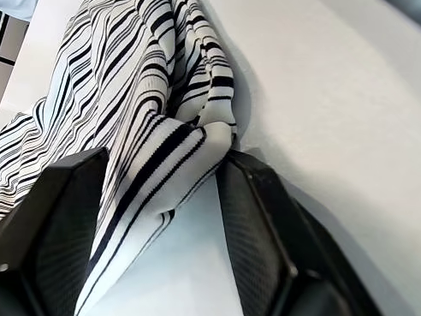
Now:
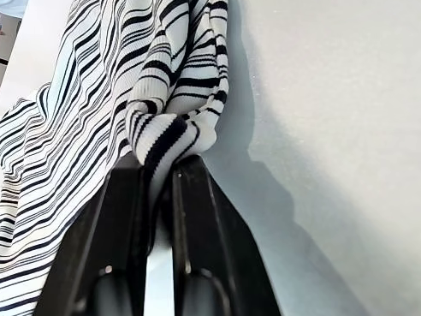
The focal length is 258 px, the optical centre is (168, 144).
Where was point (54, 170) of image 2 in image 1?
hidden
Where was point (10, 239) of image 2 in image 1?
hidden
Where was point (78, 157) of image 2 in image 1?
hidden
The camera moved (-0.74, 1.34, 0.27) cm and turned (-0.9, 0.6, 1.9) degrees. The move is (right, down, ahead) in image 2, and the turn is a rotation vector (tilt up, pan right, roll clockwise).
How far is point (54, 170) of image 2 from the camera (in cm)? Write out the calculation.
Same point in image 1: hidden, so can't triangulate
Depth by eye ≈ 20.4 cm
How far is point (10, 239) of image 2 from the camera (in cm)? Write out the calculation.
Same point in image 1: hidden, so can't triangulate
Depth by eye ≈ 23.3 cm
